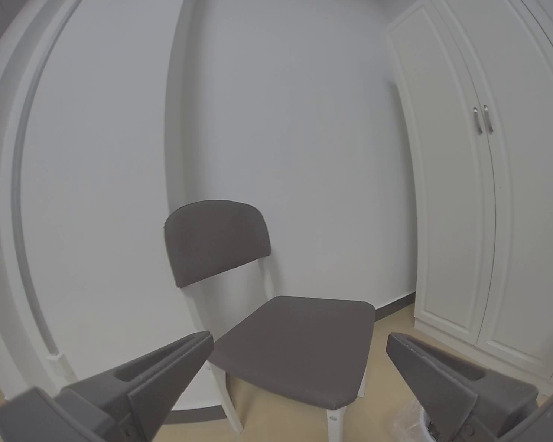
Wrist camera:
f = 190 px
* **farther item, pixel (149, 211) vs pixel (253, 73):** Pixel (253, 73)
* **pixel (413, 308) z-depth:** 104 centimeters
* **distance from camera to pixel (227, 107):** 80 centimeters
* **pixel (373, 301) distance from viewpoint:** 100 centimeters
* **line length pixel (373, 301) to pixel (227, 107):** 130 centimeters
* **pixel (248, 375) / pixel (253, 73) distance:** 115 centimeters
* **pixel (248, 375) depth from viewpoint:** 32 centimeters
